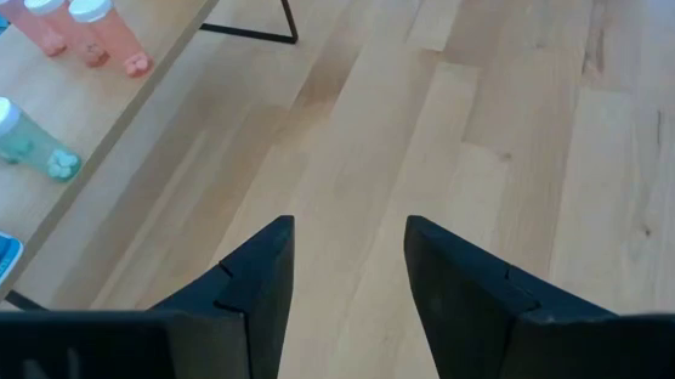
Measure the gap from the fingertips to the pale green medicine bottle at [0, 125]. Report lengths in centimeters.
about 22.0 cm
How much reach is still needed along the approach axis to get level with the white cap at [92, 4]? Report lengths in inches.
about 7.2 in
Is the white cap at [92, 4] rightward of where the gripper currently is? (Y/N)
N
